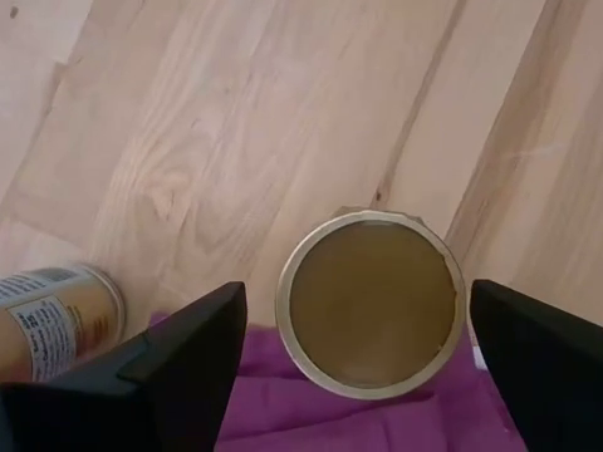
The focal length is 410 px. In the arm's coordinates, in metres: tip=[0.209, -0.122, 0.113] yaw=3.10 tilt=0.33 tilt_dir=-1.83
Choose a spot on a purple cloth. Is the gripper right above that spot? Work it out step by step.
Purple cloth: pixel (274, 408)
Where the gripper would land: (344, 290)
Gap right in the picture ≈ -0.024 m
Gap up in the picture ≈ -0.076 m
Picture right, in the arm's axes = (cos(yaw), sin(yaw)) = (cos(3.10), sin(3.10)) = (-0.999, 0.042)
Picture up, in the arm's axes = (-sin(yaw), cos(yaw)) = (-0.042, -0.999)
Move = gap right × picture right + gap up × picture up = -0.024 × (-0.999, 0.042) + (-0.076) × (-0.042, -0.999) = (0.027, 0.075) m
Goal = tip + move = (0.209, -0.122) + (0.027, 0.075) = (0.236, -0.047) m
Length of the move = √(0.027² + 0.075²) = 0.080 m
Lined up (within 0.02 m)? 0.080 ≥ 0.02, so no
